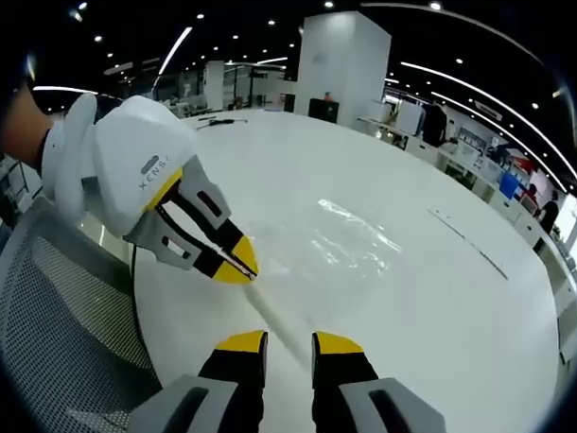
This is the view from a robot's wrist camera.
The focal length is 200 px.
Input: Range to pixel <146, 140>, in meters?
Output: Somewhere near 0.068 m.
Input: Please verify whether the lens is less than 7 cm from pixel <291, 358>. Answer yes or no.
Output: no
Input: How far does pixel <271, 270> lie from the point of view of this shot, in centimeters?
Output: I'd say 22.8 cm.
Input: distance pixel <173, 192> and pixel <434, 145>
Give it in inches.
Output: Estimated: 98.9 in.
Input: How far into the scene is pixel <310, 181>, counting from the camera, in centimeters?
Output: The camera is 42.8 cm from pixel <310, 181>.
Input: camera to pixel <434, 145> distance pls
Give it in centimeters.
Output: 172.5 cm from the camera.
